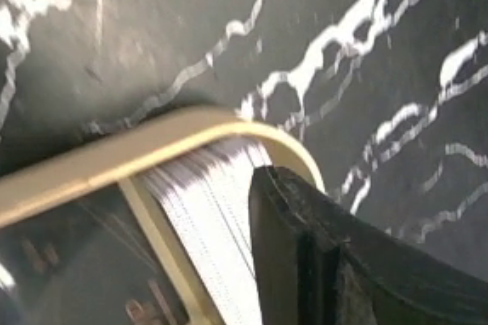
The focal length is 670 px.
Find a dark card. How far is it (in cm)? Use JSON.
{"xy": [97, 298], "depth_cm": 27.7}
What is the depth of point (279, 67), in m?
0.284
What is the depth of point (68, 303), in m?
0.274
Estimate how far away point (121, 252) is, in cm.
27.6
